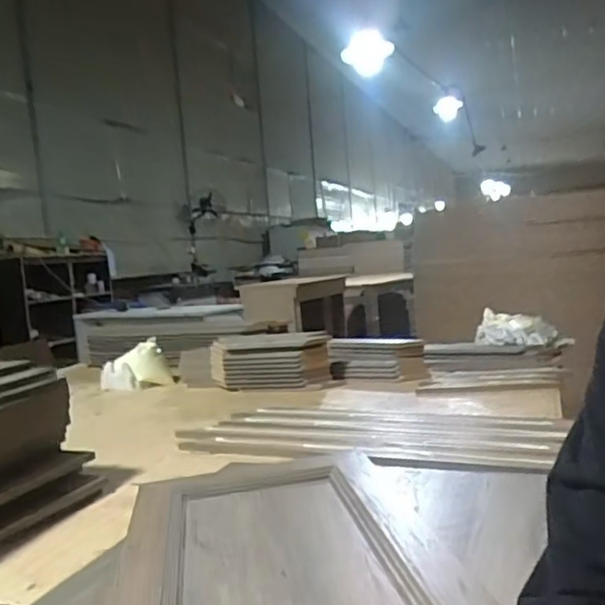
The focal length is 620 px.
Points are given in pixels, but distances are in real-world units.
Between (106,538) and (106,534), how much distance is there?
10mm

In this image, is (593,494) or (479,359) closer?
(593,494)

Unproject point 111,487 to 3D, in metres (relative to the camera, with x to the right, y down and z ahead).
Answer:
(-0.205, 0.199, 0.669)

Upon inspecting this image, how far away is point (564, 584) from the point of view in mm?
289

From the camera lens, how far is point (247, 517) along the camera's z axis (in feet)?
1.77

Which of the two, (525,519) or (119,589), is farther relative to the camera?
(525,519)

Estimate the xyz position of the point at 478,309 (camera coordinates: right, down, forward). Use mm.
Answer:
(628, 27, 2197)

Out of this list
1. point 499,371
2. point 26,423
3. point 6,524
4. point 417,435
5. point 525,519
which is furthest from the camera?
point 499,371

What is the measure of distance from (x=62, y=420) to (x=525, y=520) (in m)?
0.47

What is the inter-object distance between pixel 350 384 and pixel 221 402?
22.9 centimetres

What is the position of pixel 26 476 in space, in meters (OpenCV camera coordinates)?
(-0.269, 0.171, 0.609)

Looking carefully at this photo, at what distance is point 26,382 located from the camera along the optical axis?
645 mm

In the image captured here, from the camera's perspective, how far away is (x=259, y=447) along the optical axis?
761mm

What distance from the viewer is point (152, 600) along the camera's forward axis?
15.77 inches

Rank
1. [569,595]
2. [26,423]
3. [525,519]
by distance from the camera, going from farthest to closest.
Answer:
[26,423], [525,519], [569,595]

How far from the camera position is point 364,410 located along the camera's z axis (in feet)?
2.94

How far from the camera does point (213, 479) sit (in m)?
0.63

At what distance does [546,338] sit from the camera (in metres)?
1.24

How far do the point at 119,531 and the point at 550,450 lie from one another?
448 mm

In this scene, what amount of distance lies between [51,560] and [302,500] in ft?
0.72

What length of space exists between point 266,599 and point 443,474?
285 millimetres

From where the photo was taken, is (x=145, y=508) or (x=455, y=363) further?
(x=455, y=363)

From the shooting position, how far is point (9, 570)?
515mm
